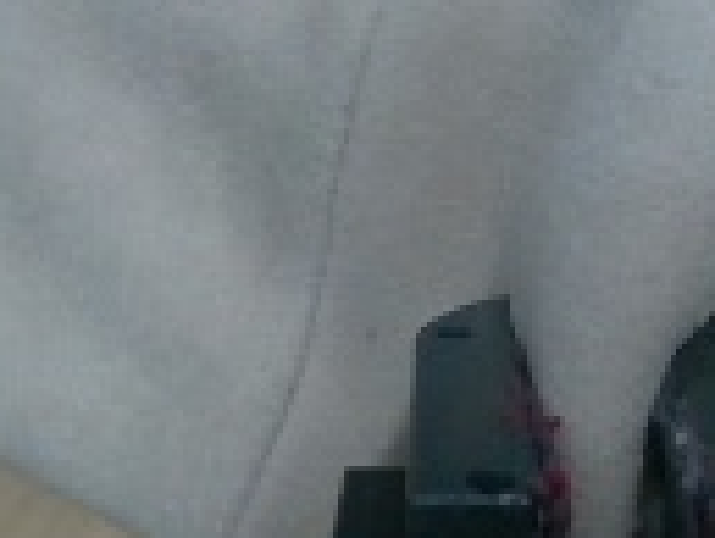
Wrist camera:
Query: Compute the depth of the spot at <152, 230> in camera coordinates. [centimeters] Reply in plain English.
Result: Looks like 12.2 cm.
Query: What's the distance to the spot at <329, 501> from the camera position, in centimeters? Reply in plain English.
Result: About 10.5 cm.
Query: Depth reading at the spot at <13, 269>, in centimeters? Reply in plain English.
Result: 12.7 cm, roughly.
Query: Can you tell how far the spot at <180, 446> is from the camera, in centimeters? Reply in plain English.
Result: Roughly 11.4 cm.
